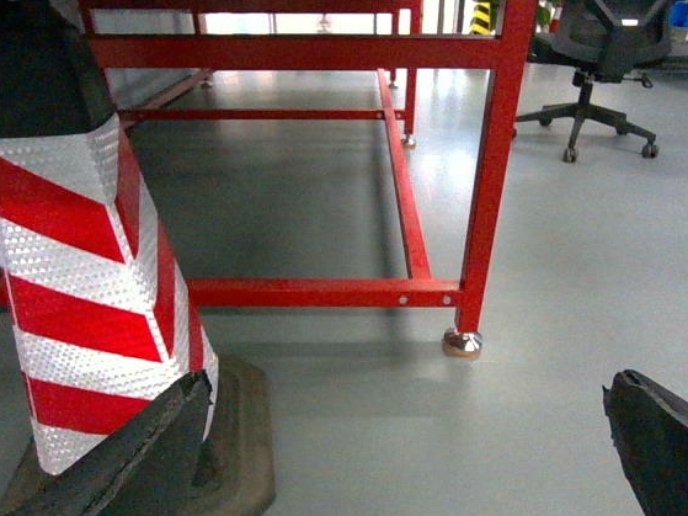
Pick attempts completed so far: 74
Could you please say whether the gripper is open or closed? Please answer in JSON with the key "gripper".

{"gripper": "open"}

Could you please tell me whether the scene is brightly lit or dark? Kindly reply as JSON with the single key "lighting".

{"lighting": "brightly lit"}

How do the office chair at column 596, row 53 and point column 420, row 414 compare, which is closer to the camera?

Point column 420, row 414.

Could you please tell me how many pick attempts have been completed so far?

So far, 74 pick attempts have been completed.

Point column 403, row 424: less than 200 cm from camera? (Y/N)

Y.

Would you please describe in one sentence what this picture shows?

The picture shows a red metal frame standing on a smooth grey floor, with a red-and-white striped object at the left and a dark office chair in the background.

